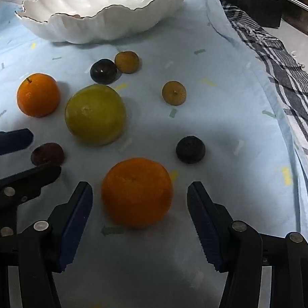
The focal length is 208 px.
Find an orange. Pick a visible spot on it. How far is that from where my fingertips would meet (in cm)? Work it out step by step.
Where the fingertips would meet: pixel (141, 186), depth ≈ 12.9 cm
Orange: pixel (137, 191), depth ≈ 11.0 cm
Forward = object depth - fingertip depth = 11.0 - 12.9 = -1.9 cm
Right of the fingertips ≈ -0.3 cm
Down from the fingertips ≈ -0.3 cm
Total distance = √(forward² + right² + down²) = √((-1.9)² + (-0.3)² + (-0.3)²) = 1.9 cm
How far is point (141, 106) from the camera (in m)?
0.189
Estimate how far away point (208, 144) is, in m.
0.159
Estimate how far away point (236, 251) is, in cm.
6.2
